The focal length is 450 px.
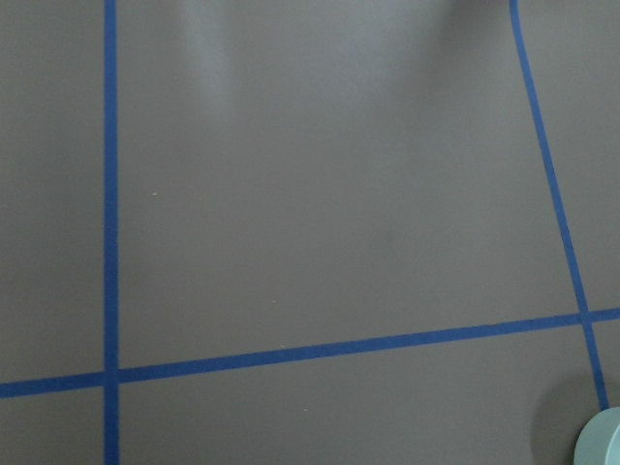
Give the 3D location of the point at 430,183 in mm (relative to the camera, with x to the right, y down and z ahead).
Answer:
(109, -46, 409)

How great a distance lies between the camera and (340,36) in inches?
16.64

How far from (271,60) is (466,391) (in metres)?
0.332

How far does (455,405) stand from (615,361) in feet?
0.541

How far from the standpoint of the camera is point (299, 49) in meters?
0.411

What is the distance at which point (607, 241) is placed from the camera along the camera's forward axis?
0.433m

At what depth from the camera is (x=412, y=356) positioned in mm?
371

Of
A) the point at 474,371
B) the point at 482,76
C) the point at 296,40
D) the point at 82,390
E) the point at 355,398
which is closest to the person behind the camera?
the point at 82,390

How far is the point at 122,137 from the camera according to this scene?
36.3 centimetres

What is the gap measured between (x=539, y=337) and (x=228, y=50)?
0.374 metres

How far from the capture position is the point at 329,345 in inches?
14.17

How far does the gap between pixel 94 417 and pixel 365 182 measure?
0.278 metres

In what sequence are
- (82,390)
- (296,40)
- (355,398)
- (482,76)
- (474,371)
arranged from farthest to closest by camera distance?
(482,76)
(296,40)
(474,371)
(355,398)
(82,390)

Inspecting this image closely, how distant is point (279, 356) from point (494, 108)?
0.312 m

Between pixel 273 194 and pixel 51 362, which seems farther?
pixel 273 194

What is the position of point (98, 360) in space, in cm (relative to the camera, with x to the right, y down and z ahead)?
(-15.4, 9.2, 32.6)

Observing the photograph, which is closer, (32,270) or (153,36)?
(32,270)

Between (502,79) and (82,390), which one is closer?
(82,390)

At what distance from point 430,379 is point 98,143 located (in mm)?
330

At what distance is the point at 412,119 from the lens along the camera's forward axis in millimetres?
418

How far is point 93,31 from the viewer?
1.233ft

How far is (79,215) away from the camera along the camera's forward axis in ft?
1.130

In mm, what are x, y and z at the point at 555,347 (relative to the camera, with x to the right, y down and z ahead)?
(218, 100, 399)
